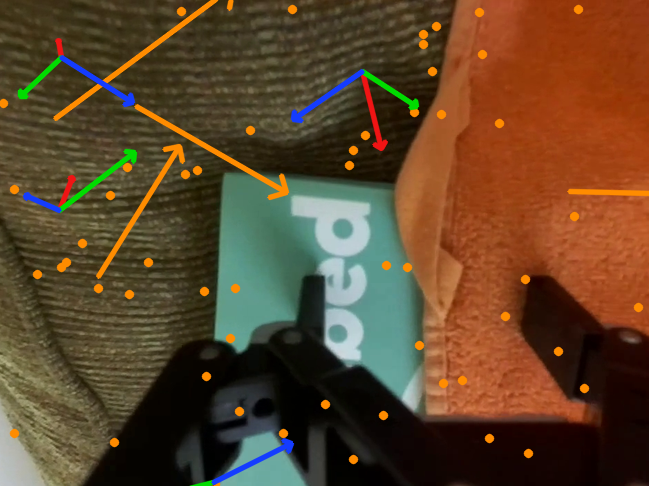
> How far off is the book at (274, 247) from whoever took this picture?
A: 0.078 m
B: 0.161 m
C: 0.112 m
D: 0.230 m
B
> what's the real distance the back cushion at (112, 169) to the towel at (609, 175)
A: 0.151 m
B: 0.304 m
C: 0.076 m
A
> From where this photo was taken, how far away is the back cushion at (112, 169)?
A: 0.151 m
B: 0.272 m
A
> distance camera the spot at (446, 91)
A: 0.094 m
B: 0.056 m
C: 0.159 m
C
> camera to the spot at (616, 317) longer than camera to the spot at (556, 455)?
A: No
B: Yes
B
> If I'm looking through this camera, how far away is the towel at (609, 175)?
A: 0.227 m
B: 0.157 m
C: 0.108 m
B
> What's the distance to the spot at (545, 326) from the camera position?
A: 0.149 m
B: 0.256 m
A
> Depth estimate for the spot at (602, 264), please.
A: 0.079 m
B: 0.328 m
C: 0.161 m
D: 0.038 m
C
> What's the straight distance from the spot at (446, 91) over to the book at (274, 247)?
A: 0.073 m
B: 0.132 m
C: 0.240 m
A
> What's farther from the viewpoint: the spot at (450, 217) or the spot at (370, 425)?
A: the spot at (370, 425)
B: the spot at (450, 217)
B
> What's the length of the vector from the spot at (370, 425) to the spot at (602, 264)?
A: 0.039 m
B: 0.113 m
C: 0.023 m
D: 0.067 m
B
